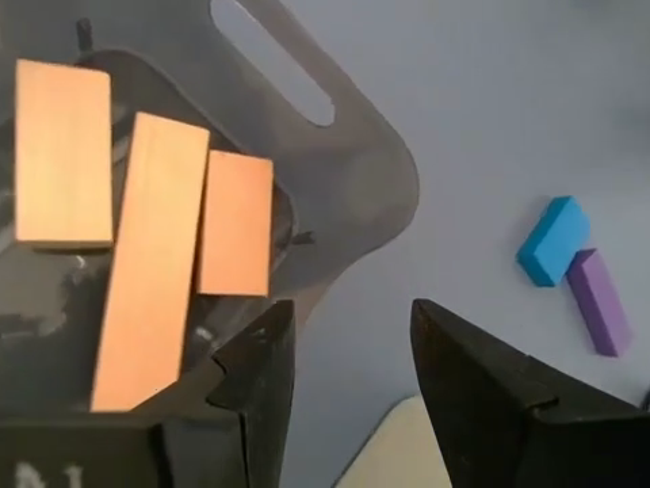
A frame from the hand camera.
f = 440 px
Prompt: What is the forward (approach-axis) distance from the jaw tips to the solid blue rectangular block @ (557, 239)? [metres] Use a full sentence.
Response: Ignoring sideways offset, the solid blue rectangular block @ (557, 239) is ahead of the fingertips along the approach axis by 0.174 metres.

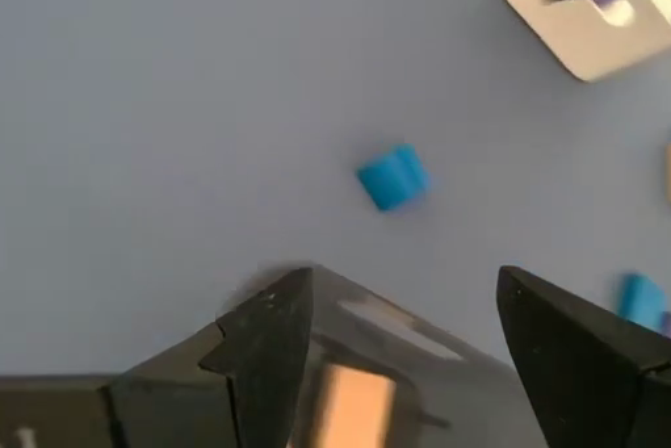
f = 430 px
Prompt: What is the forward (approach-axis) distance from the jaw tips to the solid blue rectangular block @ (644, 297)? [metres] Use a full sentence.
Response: Ignoring sideways offset, the solid blue rectangular block @ (644, 297) is ahead of the fingertips along the approach axis by 0.174 metres.

